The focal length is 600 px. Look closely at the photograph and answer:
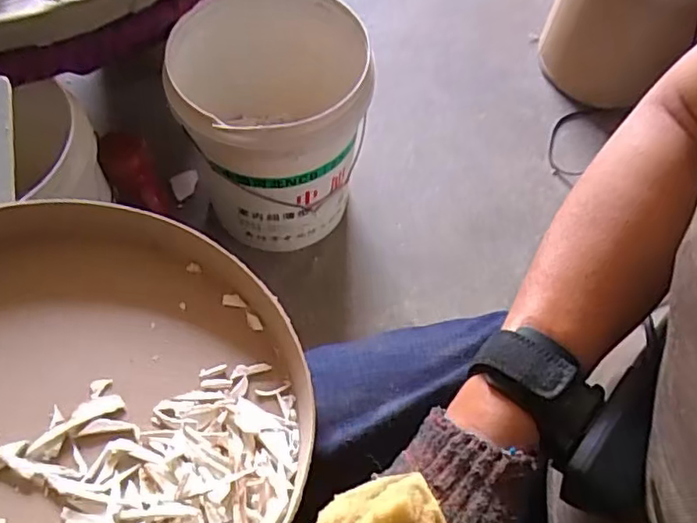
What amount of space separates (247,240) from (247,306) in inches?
22.48

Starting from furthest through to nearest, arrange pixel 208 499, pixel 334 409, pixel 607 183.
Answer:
pixel 334 409 > pixel 208 499 > pixel 607 183

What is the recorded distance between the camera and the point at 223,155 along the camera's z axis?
0.83 metres

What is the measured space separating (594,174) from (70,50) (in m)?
0.73

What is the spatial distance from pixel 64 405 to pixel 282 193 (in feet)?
1.84

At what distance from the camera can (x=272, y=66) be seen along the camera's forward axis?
38.73 inches

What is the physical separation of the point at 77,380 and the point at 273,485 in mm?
151

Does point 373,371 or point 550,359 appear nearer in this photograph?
point 550,359

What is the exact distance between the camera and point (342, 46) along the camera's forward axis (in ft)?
3.21

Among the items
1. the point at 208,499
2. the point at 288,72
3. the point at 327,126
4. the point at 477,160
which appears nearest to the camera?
the point at 208,499

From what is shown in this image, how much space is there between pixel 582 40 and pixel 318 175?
21.29 inches

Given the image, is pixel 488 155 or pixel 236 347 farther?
pixel 488 155

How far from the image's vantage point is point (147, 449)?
1.265 ft

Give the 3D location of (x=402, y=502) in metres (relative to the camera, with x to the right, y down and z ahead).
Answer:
(0.021, 0.096, 0.238)

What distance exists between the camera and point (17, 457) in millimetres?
355

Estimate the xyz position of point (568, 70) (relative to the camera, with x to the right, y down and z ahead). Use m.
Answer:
(0.394, -0.342, 1.117)

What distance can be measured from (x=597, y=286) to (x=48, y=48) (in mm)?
772

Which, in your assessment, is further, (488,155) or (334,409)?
(488,155)

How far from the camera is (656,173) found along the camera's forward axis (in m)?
0.30

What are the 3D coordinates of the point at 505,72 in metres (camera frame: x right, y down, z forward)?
(0.308, -0.374, 1.222)

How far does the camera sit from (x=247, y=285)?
46.3 centimetres

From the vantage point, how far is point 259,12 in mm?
866

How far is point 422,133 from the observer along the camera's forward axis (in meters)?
1.16
